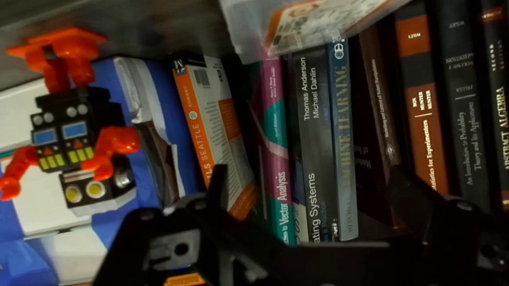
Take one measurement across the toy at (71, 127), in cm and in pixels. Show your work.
Real span ≈ 9.4 cm
Endpoints: (67, 206), (77, 28)
Span in pixels = √((77 - 67)² + (206 - 28)²) = 178 px
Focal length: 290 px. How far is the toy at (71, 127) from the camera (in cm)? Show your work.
Distance = focal length · real span / span in pixels = 290 · 9.4 / 178 = 15.3 cm
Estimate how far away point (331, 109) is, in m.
0.285
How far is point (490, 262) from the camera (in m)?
0.114
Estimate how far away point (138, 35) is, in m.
0.181
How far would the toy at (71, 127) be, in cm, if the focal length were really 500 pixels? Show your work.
Distance = focal length · real span / span in pixels = 500 · 9.4 / 178 = 26.4 cm
